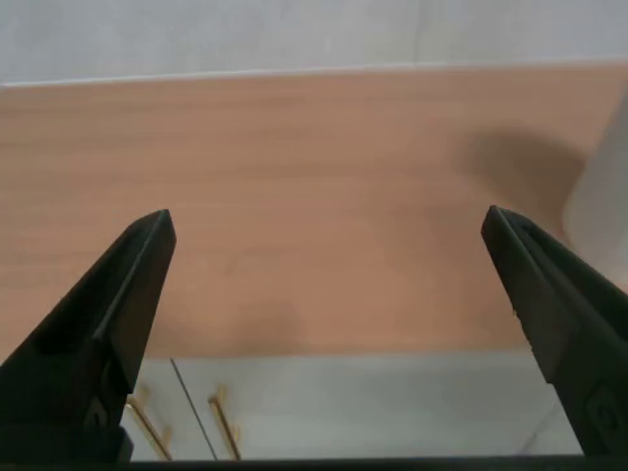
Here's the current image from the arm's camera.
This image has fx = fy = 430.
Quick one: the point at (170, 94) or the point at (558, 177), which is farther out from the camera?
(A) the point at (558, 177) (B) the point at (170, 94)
(B) the point at (170, 94)
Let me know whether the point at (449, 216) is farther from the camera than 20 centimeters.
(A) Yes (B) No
(A) Yes
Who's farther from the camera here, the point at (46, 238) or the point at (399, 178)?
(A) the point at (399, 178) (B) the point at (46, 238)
(A) the point at (399, 178)
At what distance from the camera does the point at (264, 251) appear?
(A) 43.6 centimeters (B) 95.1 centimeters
(A) 43.6 centimeters
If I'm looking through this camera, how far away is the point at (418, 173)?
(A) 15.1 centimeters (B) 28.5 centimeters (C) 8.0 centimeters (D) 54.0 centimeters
(D) 54.0 centimeters
